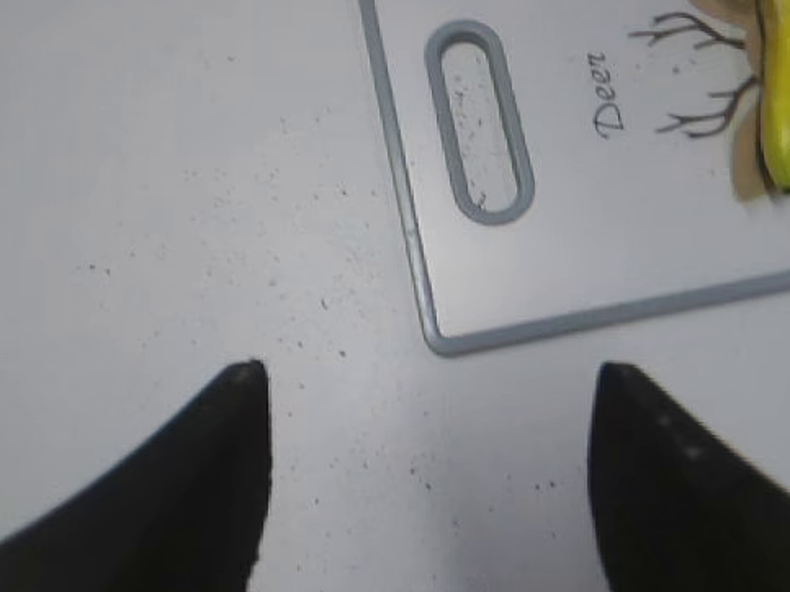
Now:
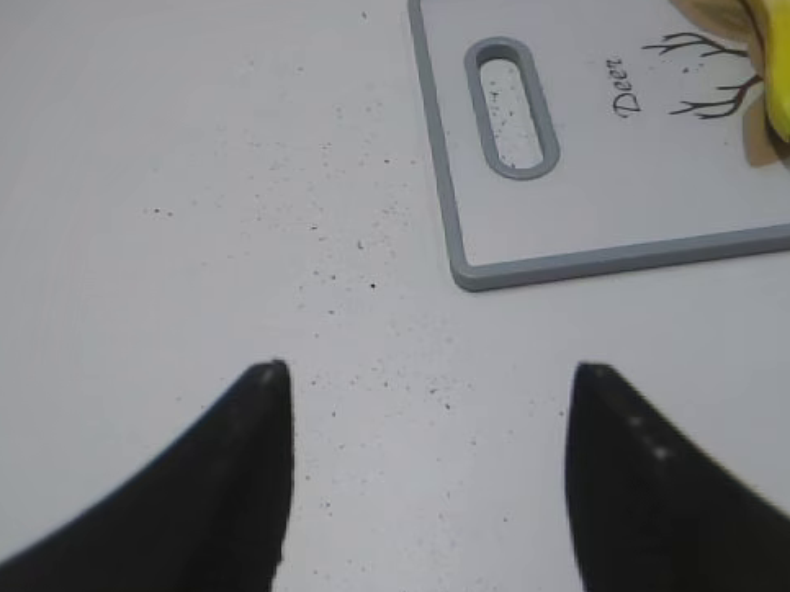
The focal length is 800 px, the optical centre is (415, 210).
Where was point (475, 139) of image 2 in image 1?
[441, 166]
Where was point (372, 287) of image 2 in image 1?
[341, 354]
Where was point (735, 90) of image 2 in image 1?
[728, 98]
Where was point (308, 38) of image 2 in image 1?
[237, 11]
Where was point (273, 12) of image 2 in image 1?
out of view
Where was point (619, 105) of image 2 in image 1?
[600, 121]
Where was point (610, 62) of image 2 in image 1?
[593, 58]
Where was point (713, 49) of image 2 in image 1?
[708, 38]
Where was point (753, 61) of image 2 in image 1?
[750, 55]
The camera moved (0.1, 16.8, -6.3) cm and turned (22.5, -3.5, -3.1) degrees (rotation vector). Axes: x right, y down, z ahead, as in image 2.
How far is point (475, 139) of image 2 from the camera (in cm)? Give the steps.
In image 1: (441, 166)
Lens distortion: small
Without the rotation = (441, 166) rotated by (-22.5, 3.5, 3.1) degrees = (487, 494)
Shift in y = 494 − 139 = 355 px
Pixels from centre = 494 − 210 = 284 px
Depth = (focal length × move down − pixels from centre × move ahead) ÷ shift = (800 × 16.8 − 284 × (-6.3)) ÷ 355 = (13440 − (-1789.2)) ÷ 355 = 15229.2 ÷ 355 = 42.9 cm
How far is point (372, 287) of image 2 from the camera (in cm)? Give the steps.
In image 1: (341, 354)
Lens distortion: small
Without the rotation = (341, 354) rotated by (-22.5, 3.5, 3.1) degrees = (364, 718)
Shift in y = 718 − 287 = 431 px
Pixels from centre = 718 − 210 = 508 px
Depth = (focal length × move down − pixels from centre × move ahead) ÷ shift = (800 × 16.8 − 508 × (-6.3)) ÷ 431 = (13440 − (-3200.4)) ÷ 431 = 16640.4 ÷ 431 = 38.6 cm
